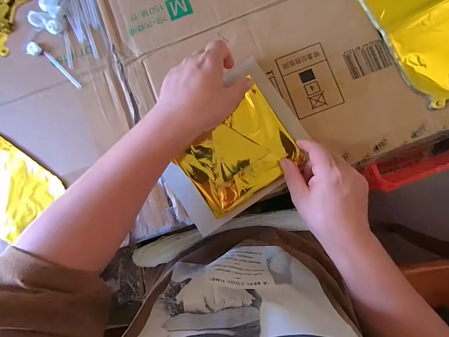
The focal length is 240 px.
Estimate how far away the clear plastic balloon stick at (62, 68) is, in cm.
34.5
